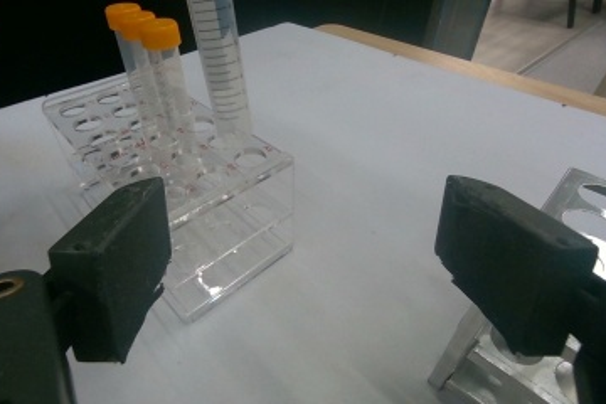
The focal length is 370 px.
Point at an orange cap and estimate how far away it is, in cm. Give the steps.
Pixel: (160, 29)
Opposite edges: (141, 38), (178, 31)
Size in the image = √((178 − 141)² + (38 − 31)²) = 38 px
Real size ≈ 2.0 cm
Distance from the camera = focal length × real size / size in the image = 370 × 2.0 / 38 = 19.5 cm
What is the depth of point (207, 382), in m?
0.174
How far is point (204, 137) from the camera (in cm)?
20.7
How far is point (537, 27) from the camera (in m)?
2.666
